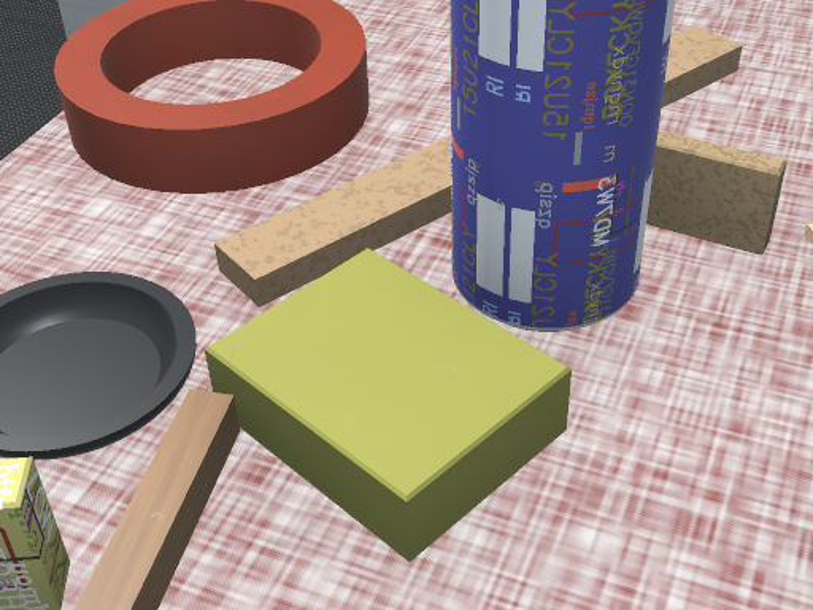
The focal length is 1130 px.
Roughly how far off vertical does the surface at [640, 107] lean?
0°.
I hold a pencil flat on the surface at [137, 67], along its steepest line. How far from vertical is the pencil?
0°.
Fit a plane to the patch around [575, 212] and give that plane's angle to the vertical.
0°.
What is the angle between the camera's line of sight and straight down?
50°.
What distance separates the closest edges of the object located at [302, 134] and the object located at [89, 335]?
55 mm.
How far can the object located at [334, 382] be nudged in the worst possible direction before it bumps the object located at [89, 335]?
7 mm.
